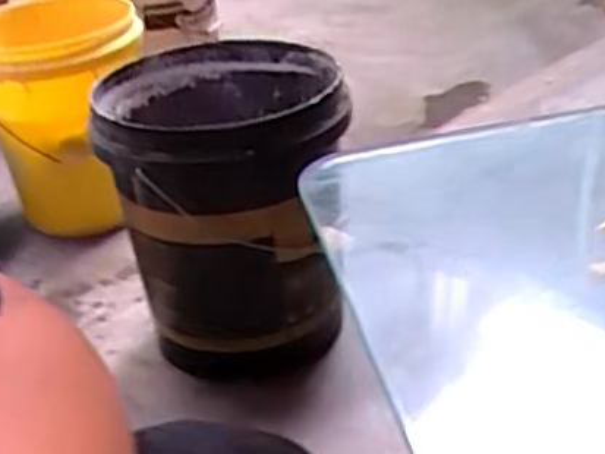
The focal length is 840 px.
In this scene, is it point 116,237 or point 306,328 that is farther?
point 116,237

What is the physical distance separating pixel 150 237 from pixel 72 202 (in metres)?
0.434

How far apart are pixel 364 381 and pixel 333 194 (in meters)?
0.584

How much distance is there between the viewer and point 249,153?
0.821 m

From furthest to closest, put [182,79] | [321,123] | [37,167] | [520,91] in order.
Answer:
[520,91] > [37,167] > [182,79] > [321,123]

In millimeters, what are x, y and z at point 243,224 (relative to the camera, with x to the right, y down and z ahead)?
(-62, -2, 883)

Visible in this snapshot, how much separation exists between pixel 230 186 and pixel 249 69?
0.184m

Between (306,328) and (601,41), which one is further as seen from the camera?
(601,41)

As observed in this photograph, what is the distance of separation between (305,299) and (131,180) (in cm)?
23.4

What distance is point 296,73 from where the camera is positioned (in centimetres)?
99.0

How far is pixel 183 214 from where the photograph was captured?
33.99 inches

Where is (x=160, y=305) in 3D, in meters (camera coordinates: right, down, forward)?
(-0.165, 0.091, 0.975)

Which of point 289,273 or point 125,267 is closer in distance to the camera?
point 289,273

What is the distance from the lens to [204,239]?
89.4cm

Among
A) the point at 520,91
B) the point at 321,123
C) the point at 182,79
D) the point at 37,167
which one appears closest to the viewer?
the point at 321,123

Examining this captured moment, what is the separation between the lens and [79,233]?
4.569 ft

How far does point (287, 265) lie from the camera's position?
91.3cm

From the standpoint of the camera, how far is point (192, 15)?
4.646 feet

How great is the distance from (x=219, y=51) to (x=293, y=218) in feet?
0.718

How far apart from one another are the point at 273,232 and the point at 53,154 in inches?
20.53

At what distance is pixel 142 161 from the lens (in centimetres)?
81.9

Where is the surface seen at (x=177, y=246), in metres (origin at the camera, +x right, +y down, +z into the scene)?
(-0.135, 0.021, 0.911)

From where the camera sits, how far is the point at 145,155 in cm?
84.5
